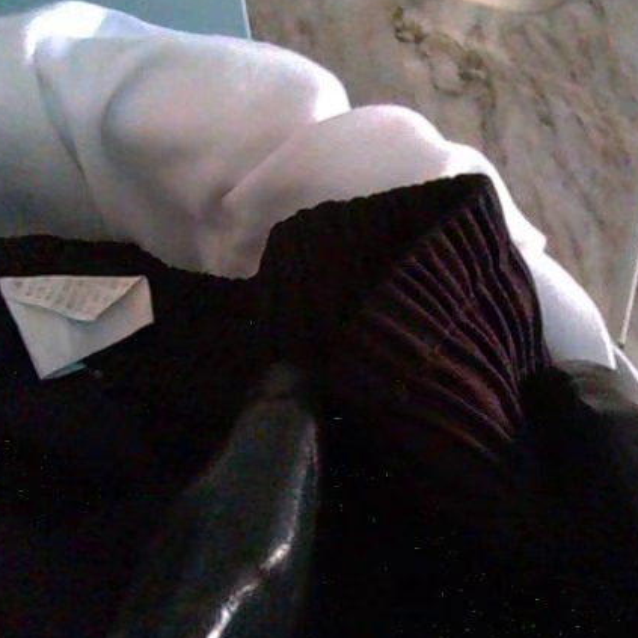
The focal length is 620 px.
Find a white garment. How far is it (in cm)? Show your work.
Pixel: (33, 91)
Opposite edges: (244, 276), (289, 51)
Size in pixels = sqrt((289 - 244)^2 + (276 - 51)^2) = 229 px
Real size ≈ 4.8 cm
Distance from the camera = focal length * real size / size in pixels = 620 * 4.8 / 229 = 13.0 cm
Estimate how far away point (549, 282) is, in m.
0.108
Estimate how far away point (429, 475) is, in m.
0.074
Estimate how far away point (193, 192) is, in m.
0.122
